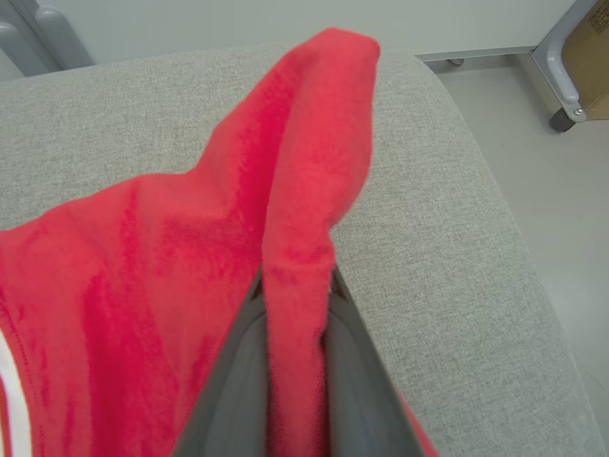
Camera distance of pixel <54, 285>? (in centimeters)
15.0
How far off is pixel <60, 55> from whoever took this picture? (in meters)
0.427
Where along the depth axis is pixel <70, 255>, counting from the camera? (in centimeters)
15.9
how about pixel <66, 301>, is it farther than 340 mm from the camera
No.
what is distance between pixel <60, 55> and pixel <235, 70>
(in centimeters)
40.6
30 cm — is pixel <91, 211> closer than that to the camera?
Yes.
